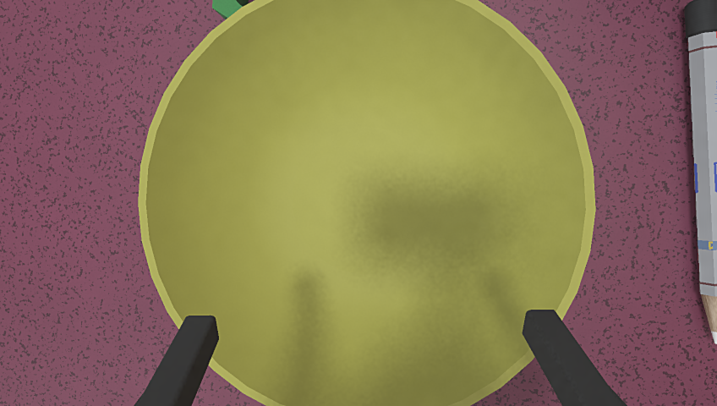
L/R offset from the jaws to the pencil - 134 millimetres right
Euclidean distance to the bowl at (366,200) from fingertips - 92 millimetres
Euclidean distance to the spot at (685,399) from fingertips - 167 millimetres
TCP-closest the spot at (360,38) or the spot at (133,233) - the spot at (360,38)
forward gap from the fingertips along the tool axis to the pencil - 79 millimetres
